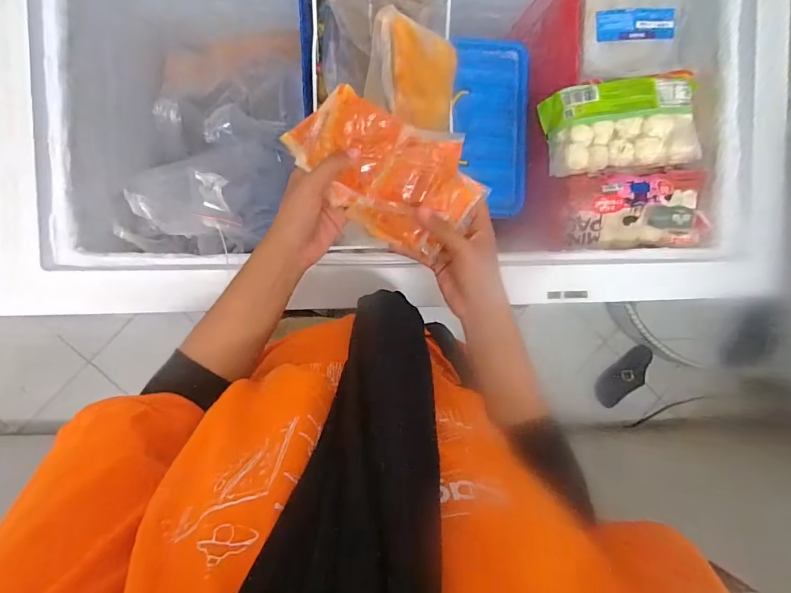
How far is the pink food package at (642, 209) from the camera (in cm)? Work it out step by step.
Opposite edges: (557, 222), (704, 212)
Actual size: about 24.0 cm
Size in the image = sqrt((704 - 557)^2 + (222 - 212)^2) = 147 px
Focal length: about 410 px
Depth = focal length * actual size / size in the image = 410 * 24.0 / 147 = 66.9 cm
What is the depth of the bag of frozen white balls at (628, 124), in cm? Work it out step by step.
Opposite edges: (543, 134), (694, 116)
Actual size: about 24.2 cm
Size in the image = sqrt((694 - 543)^2 + (134 - 116)^2) = 152 px
Depth = focal length * actual size / size in the image = 410 * 24.2 / 152 = 65.3 cm
